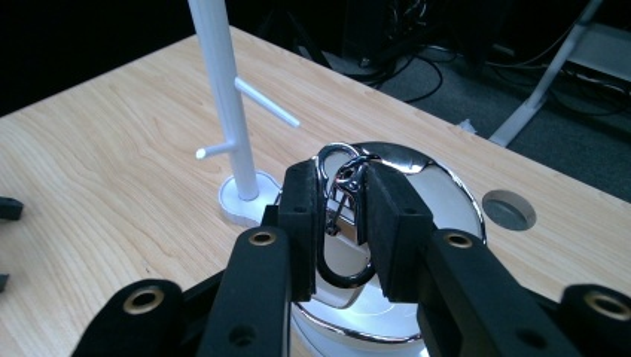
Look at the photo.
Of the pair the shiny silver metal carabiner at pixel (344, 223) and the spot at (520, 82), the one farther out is the spot at (520, 82).
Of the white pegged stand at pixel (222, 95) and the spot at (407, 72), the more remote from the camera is the spot at (407, 72).
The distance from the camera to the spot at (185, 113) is 16.3 in.
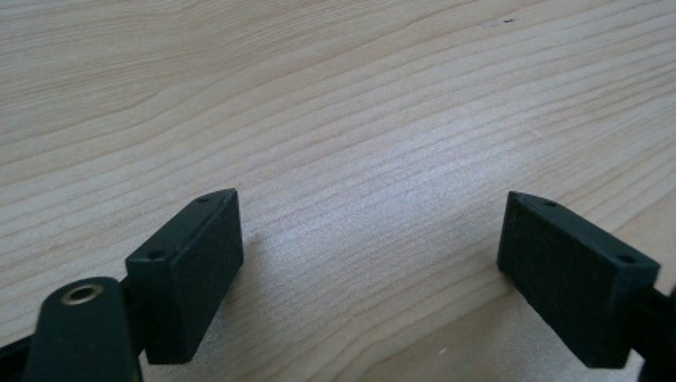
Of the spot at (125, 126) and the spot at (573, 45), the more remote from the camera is the spot at (573, 45).
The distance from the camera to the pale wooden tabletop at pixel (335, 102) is 7.0 in.
